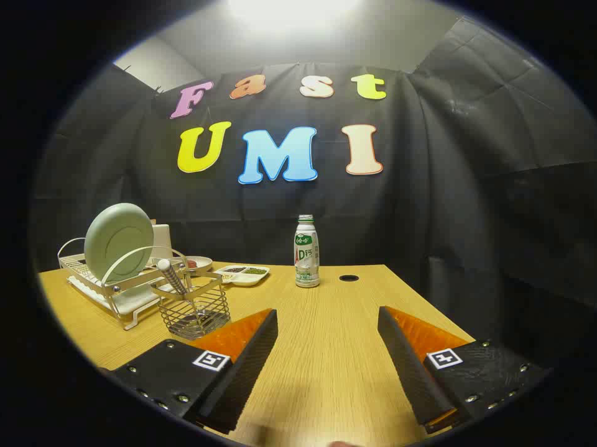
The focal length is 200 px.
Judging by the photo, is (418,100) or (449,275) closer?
(449,275)

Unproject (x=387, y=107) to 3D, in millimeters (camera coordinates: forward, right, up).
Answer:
(802, 418, 693)

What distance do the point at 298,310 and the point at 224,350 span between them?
0.286 meters

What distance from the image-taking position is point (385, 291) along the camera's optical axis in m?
0.411

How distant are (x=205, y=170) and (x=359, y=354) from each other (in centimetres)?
98.1

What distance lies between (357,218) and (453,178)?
44.8 cm

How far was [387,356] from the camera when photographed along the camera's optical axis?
17.6cm

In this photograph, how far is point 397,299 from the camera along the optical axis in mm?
354

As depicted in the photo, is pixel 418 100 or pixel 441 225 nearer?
pixel 441 225

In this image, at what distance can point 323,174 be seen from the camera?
831mm

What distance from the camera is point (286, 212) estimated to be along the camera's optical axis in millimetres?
845

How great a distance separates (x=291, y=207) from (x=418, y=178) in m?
0.565

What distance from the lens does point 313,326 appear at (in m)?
0.277

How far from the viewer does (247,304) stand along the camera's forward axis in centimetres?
37.0

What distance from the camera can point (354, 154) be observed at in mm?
814

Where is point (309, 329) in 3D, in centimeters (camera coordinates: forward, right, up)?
(26.9, 1.0, -18.2)

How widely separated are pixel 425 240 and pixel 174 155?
1.321 meters

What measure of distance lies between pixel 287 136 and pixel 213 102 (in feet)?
1.874

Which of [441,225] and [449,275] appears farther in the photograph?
[441,225]

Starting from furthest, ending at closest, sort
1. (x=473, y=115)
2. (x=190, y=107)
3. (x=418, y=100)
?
(x=190, y=107)
(x=418, y=100)
(x=473, y=115)

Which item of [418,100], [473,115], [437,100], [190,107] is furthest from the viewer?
[190,107]

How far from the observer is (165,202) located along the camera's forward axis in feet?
2.915

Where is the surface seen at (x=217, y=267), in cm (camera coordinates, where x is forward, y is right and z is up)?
(66.7, -29.2, -17.4)
